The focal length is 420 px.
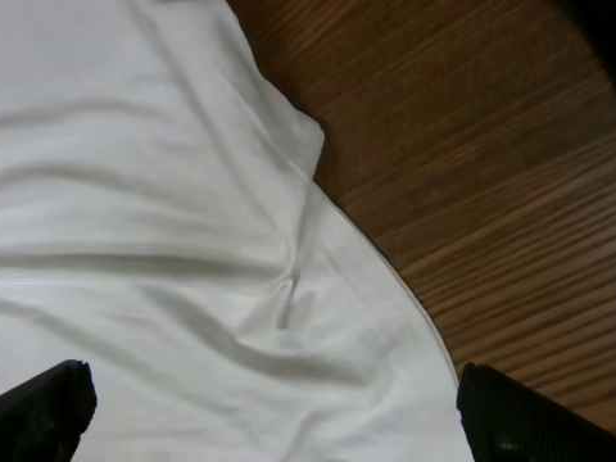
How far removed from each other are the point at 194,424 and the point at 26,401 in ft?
0.771

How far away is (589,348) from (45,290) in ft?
1.074

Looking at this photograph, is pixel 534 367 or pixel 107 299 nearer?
pixel 534 367

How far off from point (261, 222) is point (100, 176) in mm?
106

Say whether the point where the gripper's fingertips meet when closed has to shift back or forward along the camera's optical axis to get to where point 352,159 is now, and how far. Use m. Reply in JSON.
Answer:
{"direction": "forward", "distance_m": 0.119}

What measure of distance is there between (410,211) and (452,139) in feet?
0.129

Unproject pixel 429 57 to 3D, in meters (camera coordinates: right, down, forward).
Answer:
(0.055, -0.080, 0.195)

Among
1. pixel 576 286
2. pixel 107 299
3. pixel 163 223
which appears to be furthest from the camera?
pixel 107 299

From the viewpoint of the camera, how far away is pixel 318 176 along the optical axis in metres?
0.219

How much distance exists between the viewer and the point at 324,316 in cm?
23.7

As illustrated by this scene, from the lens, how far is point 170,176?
0.777 feet

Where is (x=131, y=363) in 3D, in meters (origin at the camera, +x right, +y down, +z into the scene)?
(-0.121, 0.091, 0.276)

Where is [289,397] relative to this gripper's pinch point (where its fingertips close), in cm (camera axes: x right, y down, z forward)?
(-0.4, 6.7, 16.0)

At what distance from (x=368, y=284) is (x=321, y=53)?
0.121 m

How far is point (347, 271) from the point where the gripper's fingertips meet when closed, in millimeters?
137

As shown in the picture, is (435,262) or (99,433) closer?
(435,262)

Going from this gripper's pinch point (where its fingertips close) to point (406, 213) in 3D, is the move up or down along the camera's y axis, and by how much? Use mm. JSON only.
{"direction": "up", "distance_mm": 43}

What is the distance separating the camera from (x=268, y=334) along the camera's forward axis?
247 mm

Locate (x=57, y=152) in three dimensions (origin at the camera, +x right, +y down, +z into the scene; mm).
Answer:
(-158, -50, 249)

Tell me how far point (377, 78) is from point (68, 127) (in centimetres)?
18.5

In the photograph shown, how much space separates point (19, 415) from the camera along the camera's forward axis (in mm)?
65

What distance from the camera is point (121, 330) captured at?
0.271 m

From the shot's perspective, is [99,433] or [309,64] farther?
[99,433]

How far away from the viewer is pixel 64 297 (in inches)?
10.83

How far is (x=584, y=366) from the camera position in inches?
8.41

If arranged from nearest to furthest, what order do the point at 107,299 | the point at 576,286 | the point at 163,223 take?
1. the point at 576,286
2. the point at 163,223
3. the point at 107,299

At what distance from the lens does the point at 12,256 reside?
0.277 m
